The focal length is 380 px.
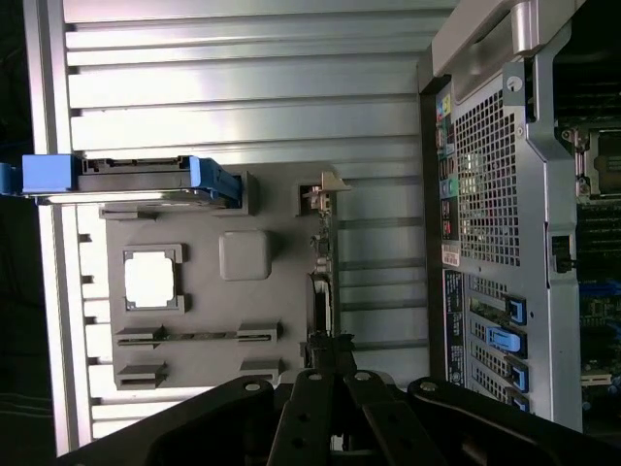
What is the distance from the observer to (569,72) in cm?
34.6

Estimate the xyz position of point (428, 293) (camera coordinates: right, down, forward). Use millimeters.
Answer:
(111, 52, 355)

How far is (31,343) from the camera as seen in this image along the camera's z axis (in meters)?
1.187

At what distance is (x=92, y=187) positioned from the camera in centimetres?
21.1

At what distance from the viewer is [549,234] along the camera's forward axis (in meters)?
0.201

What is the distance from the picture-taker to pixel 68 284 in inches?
14.41

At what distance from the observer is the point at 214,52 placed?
0.362m

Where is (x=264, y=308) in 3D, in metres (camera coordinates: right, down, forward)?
(-0.043, 0.067, 0.363)

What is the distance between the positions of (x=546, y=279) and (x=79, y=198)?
262mm

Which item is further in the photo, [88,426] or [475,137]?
[88,426]

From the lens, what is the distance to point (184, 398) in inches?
14.59

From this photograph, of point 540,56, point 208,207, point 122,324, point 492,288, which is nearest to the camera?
point 540,56

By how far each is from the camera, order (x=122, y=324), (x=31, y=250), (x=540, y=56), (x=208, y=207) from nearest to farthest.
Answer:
(x=540, y=56), (x=208, y=207), (x=122, y=324), (x=31, y=250)

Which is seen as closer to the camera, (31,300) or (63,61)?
(63,61)

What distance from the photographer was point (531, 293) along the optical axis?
0.711ft

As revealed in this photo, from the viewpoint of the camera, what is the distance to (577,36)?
30.0cm

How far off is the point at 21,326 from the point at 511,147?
1.441m

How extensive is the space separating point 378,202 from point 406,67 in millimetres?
131

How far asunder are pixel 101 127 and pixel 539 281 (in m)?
0.385

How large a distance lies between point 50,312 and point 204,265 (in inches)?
6.21

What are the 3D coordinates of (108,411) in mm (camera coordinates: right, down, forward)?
(-198, 171, 373)

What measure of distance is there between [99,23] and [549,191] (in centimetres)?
40.9
